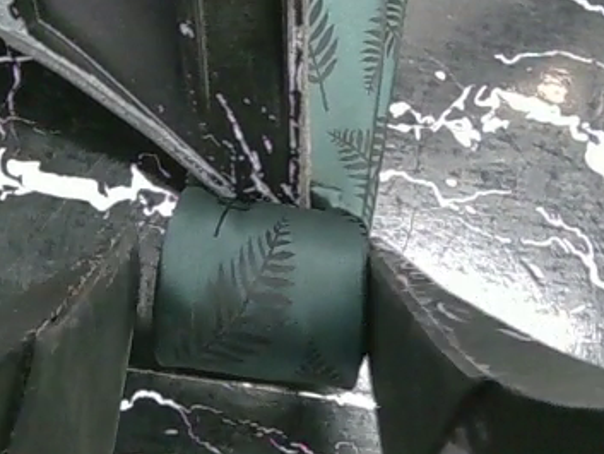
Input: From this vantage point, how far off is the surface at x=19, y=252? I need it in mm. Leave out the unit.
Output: 165
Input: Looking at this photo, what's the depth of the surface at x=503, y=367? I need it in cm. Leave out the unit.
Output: 8.1
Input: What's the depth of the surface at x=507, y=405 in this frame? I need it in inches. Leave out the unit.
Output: 2.7
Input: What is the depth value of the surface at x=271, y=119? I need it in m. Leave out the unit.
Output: 0.142
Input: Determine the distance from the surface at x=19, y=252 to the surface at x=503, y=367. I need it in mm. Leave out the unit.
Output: 127
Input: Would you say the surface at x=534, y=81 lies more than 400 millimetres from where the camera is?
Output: no
